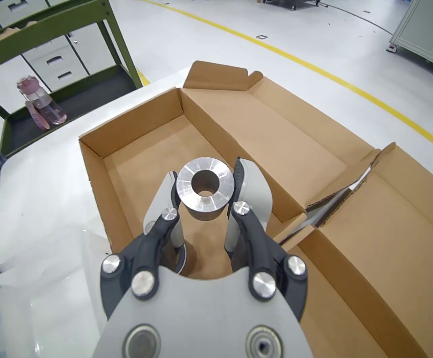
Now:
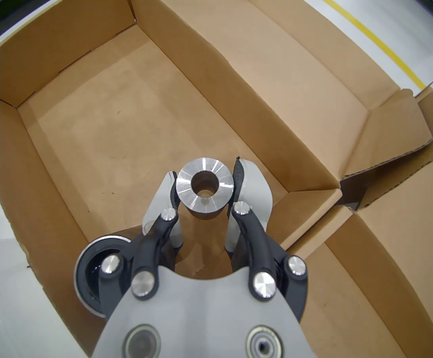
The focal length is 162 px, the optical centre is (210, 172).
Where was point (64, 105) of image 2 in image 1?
[134, 160]
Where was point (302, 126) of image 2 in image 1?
[280, 176]
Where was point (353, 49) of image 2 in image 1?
[331, 123]
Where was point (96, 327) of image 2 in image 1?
hidden
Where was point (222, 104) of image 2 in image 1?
[235, 163]
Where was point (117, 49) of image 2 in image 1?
[171, 128]
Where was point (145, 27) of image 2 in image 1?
[188, 116]
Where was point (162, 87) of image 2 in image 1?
[197, 151]
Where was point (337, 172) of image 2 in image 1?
[304, 203]
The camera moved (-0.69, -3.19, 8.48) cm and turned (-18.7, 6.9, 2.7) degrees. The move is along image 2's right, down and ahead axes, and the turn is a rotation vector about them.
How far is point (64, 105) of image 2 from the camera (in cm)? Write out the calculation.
In image 1: (134, 160)
Lens distortion: too large to triangulate
Depth ~ 19.7 cm
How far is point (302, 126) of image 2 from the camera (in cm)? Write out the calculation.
In image 1: (280, 176)
Lens distortion: small
With the camera's turn undone = (280, 176) rotated by (18.7, -6.9, -2.7) degrees = (259, 120)
Parallax in x = 259 - 302 = -43 px
Pixels from centre = 259 - 210 = 49 px
Depth = (focal length * move right - pixels from centre * move ahead) / parallax = (162 * (-0.69) - 49 * 8.48) / (-43) = (-111.78 - 415.52) / (-43) = -527.3 / (-43) = 12.3 cm
